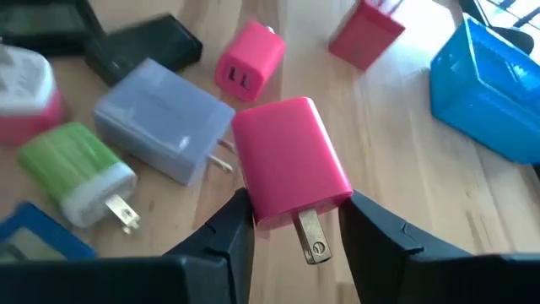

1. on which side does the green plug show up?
Left.
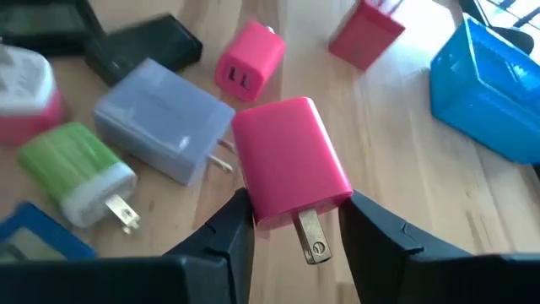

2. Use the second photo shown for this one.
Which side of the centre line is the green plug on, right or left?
Left.
